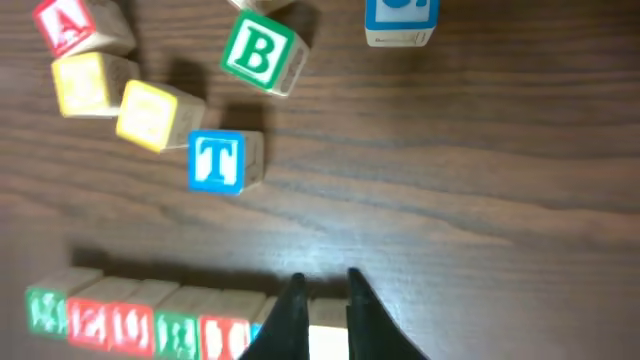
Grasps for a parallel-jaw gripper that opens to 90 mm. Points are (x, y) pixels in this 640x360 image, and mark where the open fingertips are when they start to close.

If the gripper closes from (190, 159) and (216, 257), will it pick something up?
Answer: No

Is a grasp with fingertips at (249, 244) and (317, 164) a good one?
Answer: No

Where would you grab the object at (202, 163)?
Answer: [[203, 196], [273, 119]]

